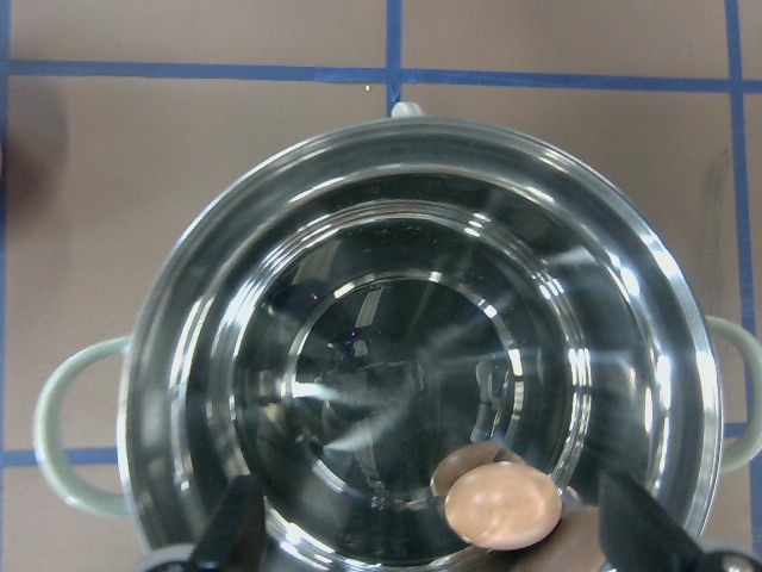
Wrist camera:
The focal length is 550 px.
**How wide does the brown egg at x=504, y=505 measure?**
about 5 centimetres

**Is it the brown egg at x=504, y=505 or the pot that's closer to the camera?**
the brown egg

